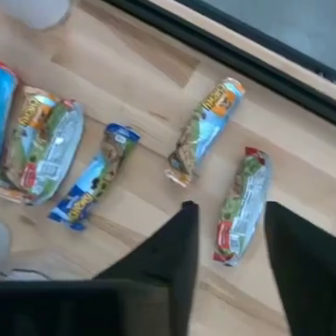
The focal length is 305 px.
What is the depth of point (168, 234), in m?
0.078
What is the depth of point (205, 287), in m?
0.340
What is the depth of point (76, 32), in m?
0.373
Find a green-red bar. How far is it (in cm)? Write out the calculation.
Location: (241, 205)
Endpoints: (222, 261), (264, 152)
Size in pixels = √((264 − 222)² + (261 − 152)²) = 117 px
Actual size ≈ 12.7 cm
Distance = focal length × actual size ÷ size in pixels = 305 × 12.7 ÷ 117 = 33.1 cm
